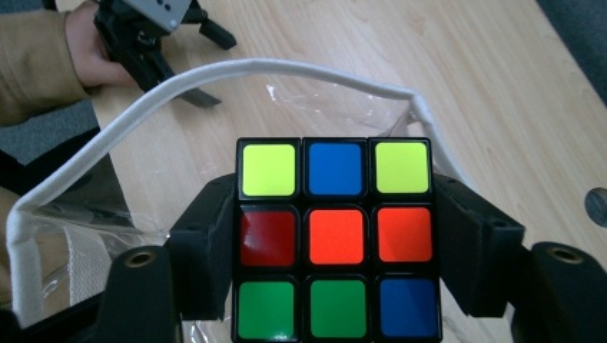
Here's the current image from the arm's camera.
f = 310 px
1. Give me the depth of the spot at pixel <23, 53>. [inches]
12.4 inches.
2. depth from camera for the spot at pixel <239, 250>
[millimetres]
86 millimetres.
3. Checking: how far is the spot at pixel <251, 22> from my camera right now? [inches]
15.6 inches.
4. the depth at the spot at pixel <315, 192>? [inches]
3.5 inches.
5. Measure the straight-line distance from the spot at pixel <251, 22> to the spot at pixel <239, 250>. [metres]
0.378 metres.
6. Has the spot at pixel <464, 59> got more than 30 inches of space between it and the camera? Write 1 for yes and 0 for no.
0
